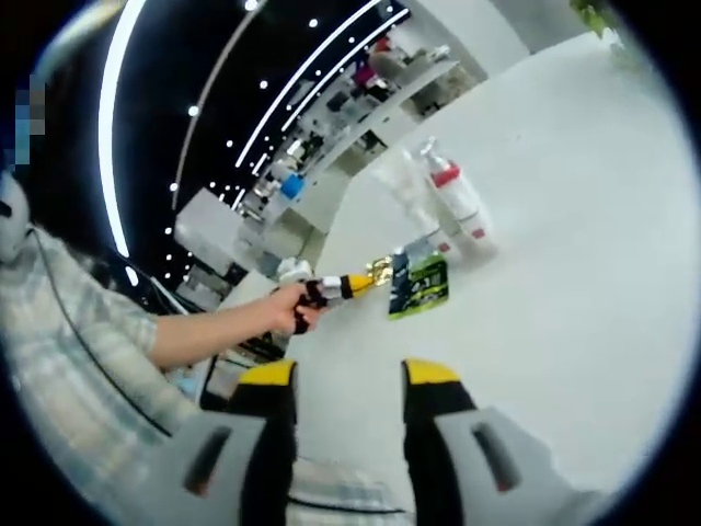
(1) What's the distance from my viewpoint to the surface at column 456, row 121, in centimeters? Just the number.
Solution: 59.6
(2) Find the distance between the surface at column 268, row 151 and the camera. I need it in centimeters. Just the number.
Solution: 517.1
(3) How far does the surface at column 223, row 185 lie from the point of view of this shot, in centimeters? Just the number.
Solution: 467.9
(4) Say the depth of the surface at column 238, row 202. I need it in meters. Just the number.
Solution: 4.878
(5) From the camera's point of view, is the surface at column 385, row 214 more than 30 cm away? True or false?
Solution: true
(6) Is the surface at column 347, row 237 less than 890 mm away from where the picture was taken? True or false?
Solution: true
